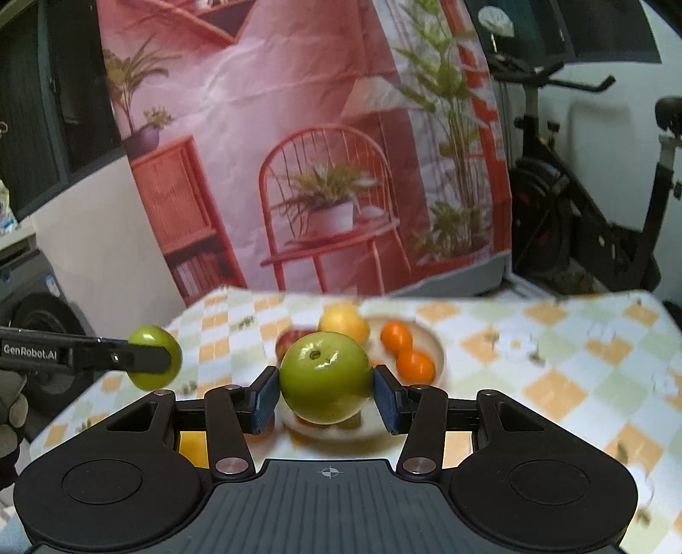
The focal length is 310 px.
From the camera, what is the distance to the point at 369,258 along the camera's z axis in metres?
1.021

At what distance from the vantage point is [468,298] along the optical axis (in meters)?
1.205

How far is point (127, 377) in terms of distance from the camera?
47.2 centimetres

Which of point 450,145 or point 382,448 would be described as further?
point 450,145

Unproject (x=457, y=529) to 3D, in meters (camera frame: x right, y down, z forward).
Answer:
(0.021, 0.037, 0.038)

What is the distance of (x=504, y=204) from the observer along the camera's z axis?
1044 mm

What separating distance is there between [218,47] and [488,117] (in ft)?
3.032

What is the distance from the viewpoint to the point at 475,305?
418 mm

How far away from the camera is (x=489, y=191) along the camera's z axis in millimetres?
1013

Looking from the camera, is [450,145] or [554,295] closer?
[450,145]

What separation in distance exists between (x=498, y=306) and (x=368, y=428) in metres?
0.257

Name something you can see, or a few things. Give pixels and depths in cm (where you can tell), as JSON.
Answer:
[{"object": "yellow lemon", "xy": [343, 321], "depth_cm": 37.4}, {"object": "checkered tablecloth", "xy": [575, 341], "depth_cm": 28.5}, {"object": "beige plate", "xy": [433, 347], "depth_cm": 33.4}, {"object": "yellow fruit", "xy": [192, 447]}, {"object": "printed backdrop", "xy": [320, 170], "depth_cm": 87.4}]

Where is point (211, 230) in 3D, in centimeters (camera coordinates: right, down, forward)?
(-33.0, -19.5, 86.4)

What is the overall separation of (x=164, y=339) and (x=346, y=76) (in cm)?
90.3

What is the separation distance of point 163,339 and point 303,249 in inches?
30.69

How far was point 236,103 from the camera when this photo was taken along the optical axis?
2.428 feet

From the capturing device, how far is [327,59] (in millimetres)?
738

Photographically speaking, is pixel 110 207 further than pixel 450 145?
Yes
